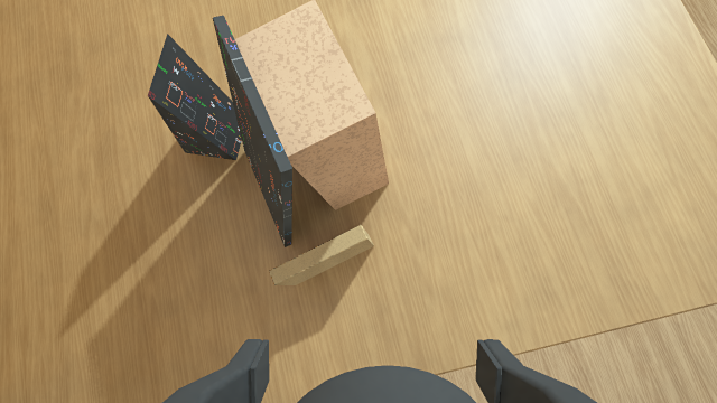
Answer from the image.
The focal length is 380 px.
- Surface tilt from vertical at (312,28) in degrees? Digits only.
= 90
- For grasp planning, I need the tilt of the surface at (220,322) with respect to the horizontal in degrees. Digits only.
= 0
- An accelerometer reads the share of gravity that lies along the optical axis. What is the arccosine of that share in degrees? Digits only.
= 15
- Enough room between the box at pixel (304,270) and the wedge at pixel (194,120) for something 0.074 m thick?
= Yep
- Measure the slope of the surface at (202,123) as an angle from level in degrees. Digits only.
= 90
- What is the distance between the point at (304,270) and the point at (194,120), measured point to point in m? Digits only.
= 0.177
